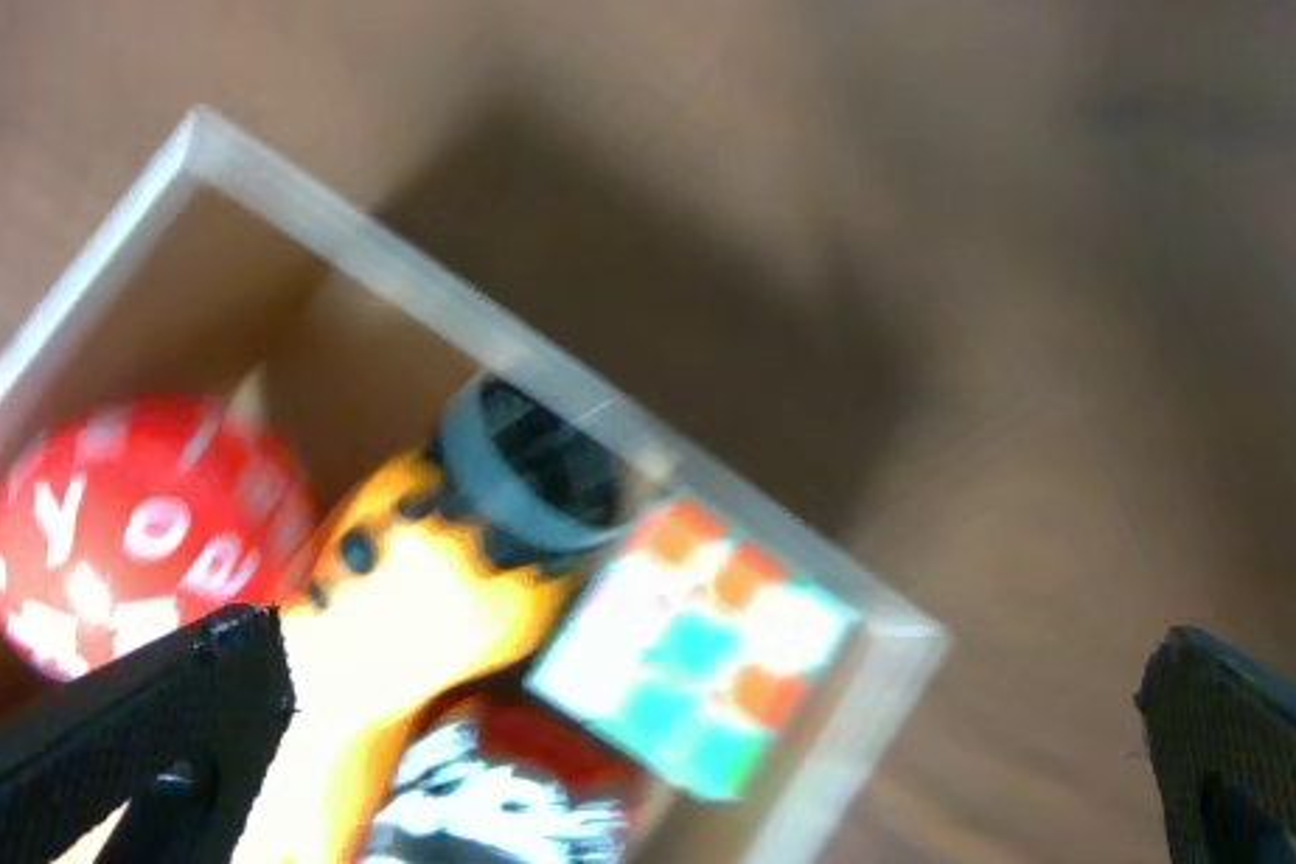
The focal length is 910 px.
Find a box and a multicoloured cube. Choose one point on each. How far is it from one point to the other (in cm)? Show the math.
Box: at (239, 284), depth ≈ 23.7 cm
Multicoloured cube: at (688, 657), depth ≈ 22.4 cm
Gap across the image ≈ 15.0 cm
Depth gap = 23.7 - 22.4 = 1.3 cm
Straight-line distance = √(gap across the image² + depth gap²) = √(15.0² + 1.3²) = 15.1 cm
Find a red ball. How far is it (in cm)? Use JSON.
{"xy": [150, 517], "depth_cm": 18.1}
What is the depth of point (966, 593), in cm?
29.1
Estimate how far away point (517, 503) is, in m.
0.21
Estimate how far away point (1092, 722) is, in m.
0.29
